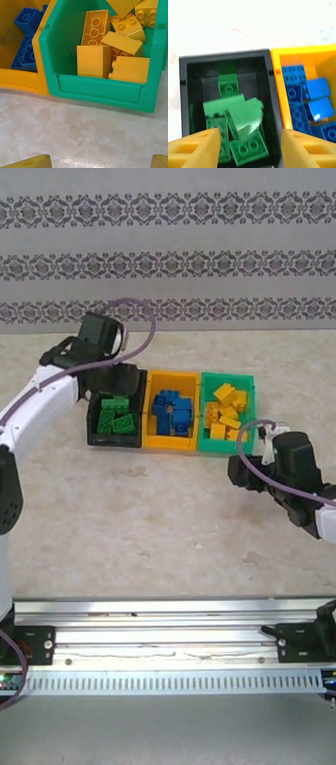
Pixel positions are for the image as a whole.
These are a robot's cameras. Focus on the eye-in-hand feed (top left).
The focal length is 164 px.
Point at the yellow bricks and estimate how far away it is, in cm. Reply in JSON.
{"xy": [92, 60], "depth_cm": 18.2}
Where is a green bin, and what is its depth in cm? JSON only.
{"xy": [100, 87], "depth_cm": 16.8}
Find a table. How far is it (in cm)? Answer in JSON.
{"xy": [100, 133], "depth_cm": 19.3}
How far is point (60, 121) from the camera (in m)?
0.215
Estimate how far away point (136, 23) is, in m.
0.211
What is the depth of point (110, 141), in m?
0.185
